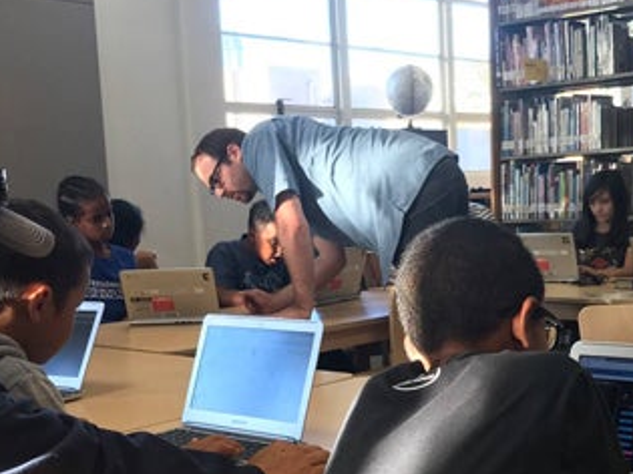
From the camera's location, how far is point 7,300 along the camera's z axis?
174 centimetres

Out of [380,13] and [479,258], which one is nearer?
[479,258]

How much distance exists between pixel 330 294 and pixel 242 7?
12.6 feet

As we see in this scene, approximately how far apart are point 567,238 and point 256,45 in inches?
149

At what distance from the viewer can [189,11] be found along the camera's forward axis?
6898mm

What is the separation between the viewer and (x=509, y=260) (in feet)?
4.05

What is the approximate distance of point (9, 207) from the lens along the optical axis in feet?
5.07

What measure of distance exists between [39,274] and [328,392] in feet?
2.89

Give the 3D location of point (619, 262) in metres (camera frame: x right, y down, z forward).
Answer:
(1.60, 0.13, 4.88)

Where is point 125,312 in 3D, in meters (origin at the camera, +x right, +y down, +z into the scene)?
(-0.76, 0.30, 3.93)

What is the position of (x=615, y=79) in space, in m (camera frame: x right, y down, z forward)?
(1.69, -0.90, 5.26)

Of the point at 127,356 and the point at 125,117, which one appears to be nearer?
the point at 127,356

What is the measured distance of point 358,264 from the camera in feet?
13.5

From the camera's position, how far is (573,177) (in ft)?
18.0

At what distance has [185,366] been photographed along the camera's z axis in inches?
112

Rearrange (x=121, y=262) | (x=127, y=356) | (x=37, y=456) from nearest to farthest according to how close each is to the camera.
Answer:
1. (x=37, y=456)
2. (x=127, y=356)
3. (x=121, y=262)

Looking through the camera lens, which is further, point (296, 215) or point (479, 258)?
point (296, 215)

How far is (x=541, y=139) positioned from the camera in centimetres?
559

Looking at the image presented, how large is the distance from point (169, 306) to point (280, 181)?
0.80 m

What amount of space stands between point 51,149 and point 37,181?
161 millimetres

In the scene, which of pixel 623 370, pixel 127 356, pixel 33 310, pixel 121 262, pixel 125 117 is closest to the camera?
pixel 623 370

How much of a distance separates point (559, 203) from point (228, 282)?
2.25 m

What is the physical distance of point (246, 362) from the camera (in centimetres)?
206
